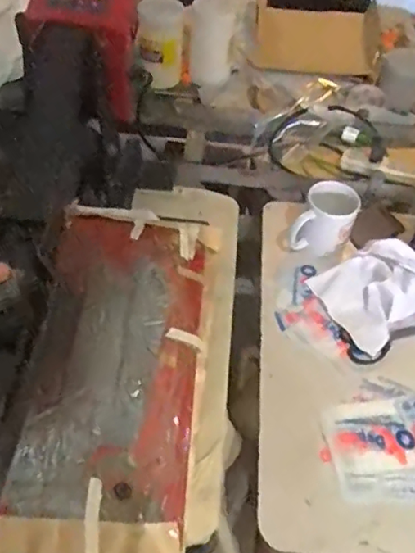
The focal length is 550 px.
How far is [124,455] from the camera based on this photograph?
523mm

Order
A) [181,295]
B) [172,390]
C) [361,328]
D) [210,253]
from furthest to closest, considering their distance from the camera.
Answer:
1. [361,328]
2. [210,253]
3. [181,295]
4. [172,390]

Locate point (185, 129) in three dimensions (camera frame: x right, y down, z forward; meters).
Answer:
(-0.047, -0.311, 1.134)

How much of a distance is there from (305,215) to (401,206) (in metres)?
0.263

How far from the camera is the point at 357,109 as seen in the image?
1.116 metres

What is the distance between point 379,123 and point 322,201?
36.6cm

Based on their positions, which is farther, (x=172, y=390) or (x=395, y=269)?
(x=395, y=269)

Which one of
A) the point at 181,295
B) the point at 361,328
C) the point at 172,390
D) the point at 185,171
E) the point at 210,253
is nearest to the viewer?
the point at 172,390

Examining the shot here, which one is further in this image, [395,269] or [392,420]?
[395,269]

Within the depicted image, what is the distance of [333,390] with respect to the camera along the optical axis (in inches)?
29.90

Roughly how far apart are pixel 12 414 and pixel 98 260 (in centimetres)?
18.7

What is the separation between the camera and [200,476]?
682mm

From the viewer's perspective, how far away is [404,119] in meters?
1.131

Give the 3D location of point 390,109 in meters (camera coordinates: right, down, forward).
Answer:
(0.382, -0.350, 1.133)

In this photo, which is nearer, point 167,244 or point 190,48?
point 167,244

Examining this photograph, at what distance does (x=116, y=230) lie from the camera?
66.5 cm

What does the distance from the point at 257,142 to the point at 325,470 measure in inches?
24.98

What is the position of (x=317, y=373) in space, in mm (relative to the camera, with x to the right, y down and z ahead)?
(149, 131, 773)

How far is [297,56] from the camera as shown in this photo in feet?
4.207

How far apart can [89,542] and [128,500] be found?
0.045 m

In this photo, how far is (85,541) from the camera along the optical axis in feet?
1.609

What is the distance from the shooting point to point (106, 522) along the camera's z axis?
1.619 ft

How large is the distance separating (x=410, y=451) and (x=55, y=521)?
1.440ft
